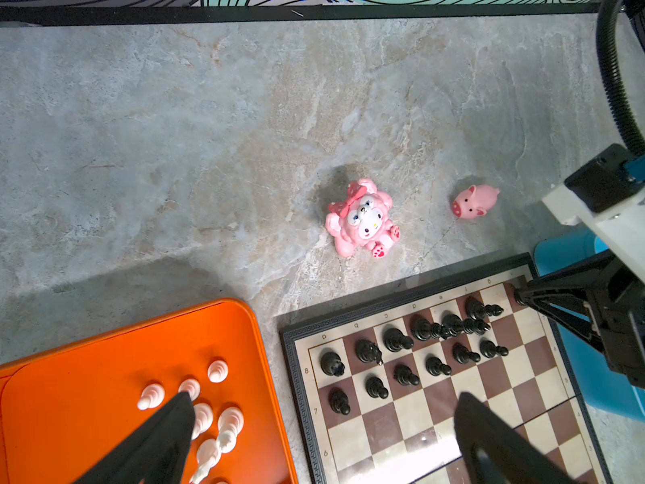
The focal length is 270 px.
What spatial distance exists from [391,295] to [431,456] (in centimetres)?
13.3

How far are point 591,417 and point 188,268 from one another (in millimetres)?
450

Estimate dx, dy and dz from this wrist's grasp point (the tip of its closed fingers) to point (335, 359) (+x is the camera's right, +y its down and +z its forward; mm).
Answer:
(11, 37, 127)

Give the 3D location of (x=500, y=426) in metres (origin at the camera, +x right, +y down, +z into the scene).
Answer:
(0.049, 0.048, 0.074)

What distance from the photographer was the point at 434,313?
26.3 centimetres

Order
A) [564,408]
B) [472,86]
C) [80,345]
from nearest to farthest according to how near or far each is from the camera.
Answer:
[80,345], [564,408], [472,86]

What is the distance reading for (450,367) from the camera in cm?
23.3

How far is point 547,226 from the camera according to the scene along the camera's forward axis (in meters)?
0.340

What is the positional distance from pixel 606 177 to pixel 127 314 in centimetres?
35.9

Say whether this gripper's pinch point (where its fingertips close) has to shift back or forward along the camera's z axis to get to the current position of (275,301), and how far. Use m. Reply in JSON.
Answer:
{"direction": "forward", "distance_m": 0.155}

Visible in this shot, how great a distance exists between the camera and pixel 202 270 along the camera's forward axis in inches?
9.48

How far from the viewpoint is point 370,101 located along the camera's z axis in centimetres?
32.1

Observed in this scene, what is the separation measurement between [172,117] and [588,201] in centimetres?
34.8

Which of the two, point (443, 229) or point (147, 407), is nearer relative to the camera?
point (147, 407)

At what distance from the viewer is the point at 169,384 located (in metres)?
0.213

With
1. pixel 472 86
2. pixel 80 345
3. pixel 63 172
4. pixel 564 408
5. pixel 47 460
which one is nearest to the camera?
pixel 80 345

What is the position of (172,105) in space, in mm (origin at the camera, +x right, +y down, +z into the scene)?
(-146, -124, 268)

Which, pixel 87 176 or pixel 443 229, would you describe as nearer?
pixel 87 176

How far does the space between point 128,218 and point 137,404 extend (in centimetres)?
14.1

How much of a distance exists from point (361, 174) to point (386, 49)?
166 millimetres

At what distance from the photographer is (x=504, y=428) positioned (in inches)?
2.89

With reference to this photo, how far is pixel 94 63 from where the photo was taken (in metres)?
0.260

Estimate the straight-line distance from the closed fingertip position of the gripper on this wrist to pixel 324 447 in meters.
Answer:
0.159

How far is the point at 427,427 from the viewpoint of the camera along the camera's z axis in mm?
238

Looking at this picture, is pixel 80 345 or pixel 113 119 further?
pixel 113 119

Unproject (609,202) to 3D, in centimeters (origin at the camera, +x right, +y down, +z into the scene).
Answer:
(18.9, -2.4, 17.9)

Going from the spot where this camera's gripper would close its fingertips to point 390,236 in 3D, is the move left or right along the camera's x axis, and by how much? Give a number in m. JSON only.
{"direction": "right", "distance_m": 0.064}
